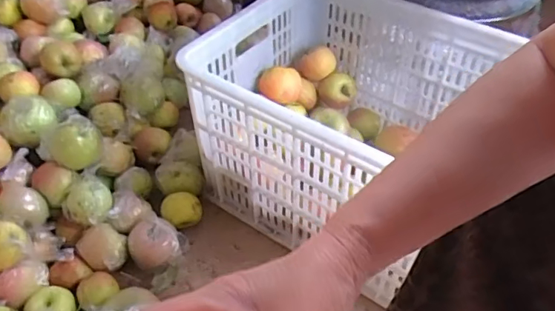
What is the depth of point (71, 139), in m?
0.82
